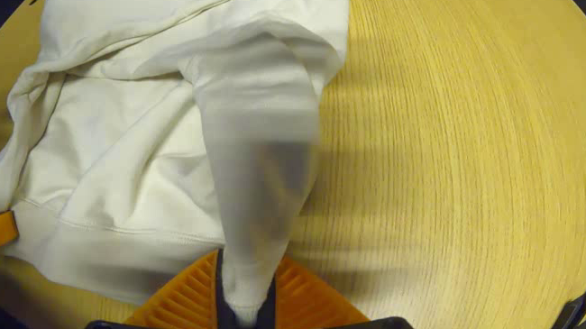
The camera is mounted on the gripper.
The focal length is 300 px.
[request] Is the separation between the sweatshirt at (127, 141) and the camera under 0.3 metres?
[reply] Yes.
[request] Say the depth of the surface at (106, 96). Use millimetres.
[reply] 203
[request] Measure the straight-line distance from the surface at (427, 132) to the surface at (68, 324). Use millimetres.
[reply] 308
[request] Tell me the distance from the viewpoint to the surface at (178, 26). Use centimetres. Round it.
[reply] 22
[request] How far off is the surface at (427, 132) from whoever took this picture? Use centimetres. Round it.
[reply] 18
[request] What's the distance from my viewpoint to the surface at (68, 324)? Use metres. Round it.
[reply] 0.14
